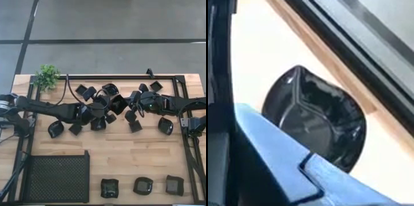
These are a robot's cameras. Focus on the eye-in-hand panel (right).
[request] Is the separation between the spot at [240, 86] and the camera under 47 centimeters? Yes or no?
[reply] yes
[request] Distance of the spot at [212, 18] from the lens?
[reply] about 11.1 centimeters
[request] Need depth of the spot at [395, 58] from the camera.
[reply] about 180.5 centimeters
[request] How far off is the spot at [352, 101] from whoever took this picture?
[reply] about 36.4 centimeters
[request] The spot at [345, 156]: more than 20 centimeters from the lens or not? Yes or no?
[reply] yes
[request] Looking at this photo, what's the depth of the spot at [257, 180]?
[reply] about 8.1 centimeters
